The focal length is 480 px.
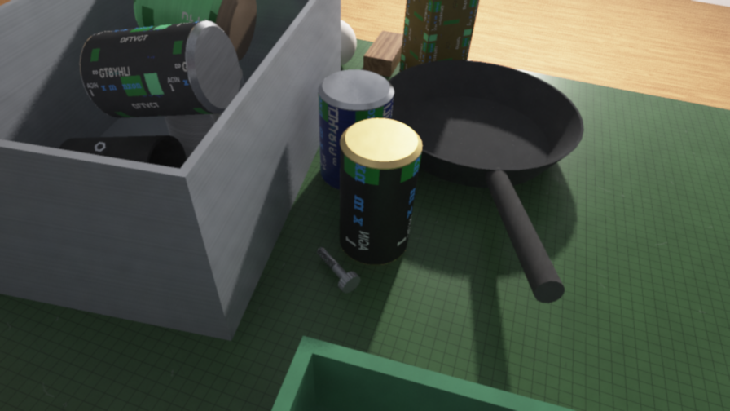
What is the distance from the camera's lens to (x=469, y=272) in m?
0.440

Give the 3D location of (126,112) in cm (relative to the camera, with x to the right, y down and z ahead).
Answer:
(-20.5, -7.9, 40.9)

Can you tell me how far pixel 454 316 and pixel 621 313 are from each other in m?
0.148

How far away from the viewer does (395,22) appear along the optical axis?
248.4 centimetres

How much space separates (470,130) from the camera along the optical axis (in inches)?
23.76

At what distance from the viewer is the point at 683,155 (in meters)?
0.590

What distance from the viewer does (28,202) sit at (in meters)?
0.307

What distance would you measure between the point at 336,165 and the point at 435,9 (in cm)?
26.0

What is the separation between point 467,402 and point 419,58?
49.0 centimetres

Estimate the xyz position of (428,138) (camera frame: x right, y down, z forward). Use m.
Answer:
(0.078, -0.083, 0.587)

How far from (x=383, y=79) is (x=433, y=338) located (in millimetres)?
251

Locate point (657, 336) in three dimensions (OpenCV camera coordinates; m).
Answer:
(0.245, 0.110, 0.399)

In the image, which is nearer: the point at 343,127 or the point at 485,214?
the point at 343,127

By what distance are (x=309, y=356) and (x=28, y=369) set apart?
0.228 metres

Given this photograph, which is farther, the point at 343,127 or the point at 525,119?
the point at 525,119

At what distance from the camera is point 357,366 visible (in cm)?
28.8

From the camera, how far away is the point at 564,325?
403 mm

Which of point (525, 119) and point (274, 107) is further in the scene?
point (525, 119)

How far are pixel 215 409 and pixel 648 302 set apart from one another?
37.4 cm

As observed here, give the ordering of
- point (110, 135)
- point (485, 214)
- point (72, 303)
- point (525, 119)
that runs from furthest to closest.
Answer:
point (525, 119)
point (110, 135)
point (485, 214)
point (72, 303)

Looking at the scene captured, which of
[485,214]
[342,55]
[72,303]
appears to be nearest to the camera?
[72,303]

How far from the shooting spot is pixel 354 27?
241.8cm

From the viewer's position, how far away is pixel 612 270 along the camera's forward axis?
0.450 meters
